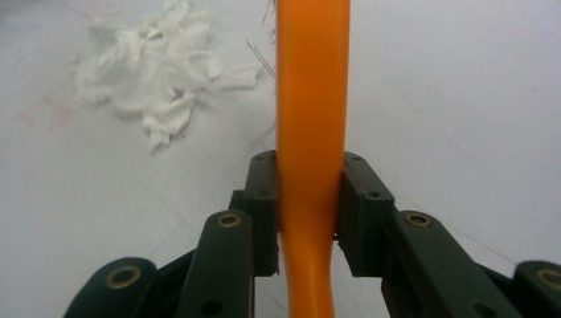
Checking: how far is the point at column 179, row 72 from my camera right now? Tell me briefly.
The point at column 179, row 72 has a depth from the camera of 252 mm.

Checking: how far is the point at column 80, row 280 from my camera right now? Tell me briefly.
The point at column 80, row 280 has a depth from the camera of 168 mm.

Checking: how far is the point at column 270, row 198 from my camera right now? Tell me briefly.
The point at column 270, row 198 has a depth from the camera of 76 mm.

